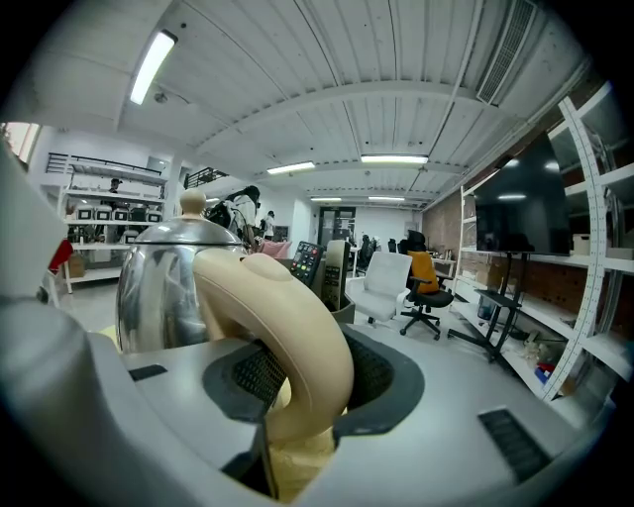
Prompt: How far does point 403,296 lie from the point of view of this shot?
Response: 1.11 m

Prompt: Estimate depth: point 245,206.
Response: 1.34 m

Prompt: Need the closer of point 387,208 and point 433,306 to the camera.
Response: point 433,306

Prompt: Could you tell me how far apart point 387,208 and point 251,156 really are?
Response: 4.43 m

